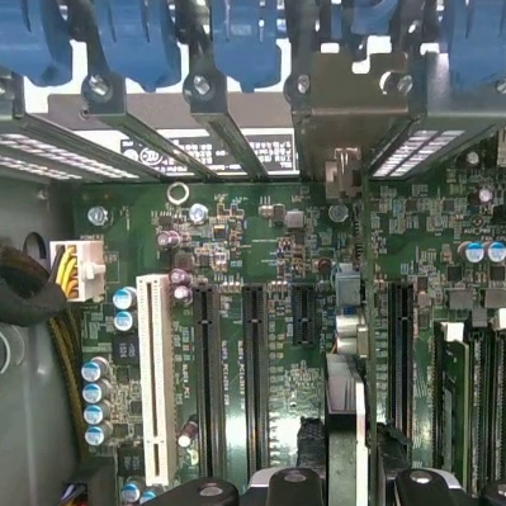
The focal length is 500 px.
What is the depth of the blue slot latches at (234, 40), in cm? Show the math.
Physical span ~ 1.1 cm
Opposite edges: (213, 43), (275, 36)
Span in the image = sqrt((275 - 213)**2 + (43 - 36)**2) = 62 px
Depth = focal length * physical span / span in the image = 500 * 1.1 / 62 = 8.9 cm
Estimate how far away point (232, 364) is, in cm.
21.4
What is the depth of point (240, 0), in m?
0.081
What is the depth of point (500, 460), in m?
0.219
